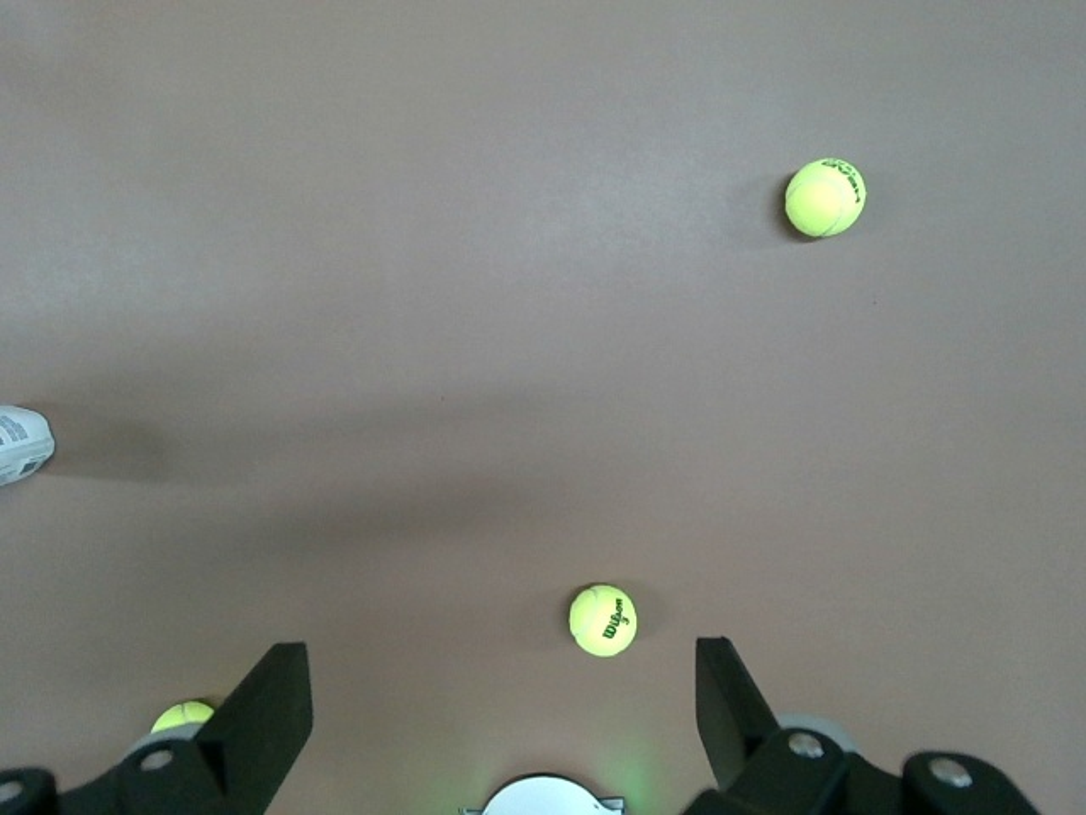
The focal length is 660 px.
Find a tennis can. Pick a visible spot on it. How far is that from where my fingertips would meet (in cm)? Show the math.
Where the fingertips would meet: at (503, 649), depth ≈ 16.4 cm
Tennis can: at (22, 445), depth ≈ 61.7 cm
Forward = object depth − fingertip depth = 61.7 − 16.4 = 45.3 cm
Right of the fingertips ≈ -48.6 cm
Down from the fingertips ≈ -2.6 cm
Straight-line distance = √(forward² + right² + down²) = √(45.3² + (-48.6)² + (-2.6)²) = 66.5 cm
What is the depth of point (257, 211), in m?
0.620
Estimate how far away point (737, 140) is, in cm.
60.5
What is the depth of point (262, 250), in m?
0.627
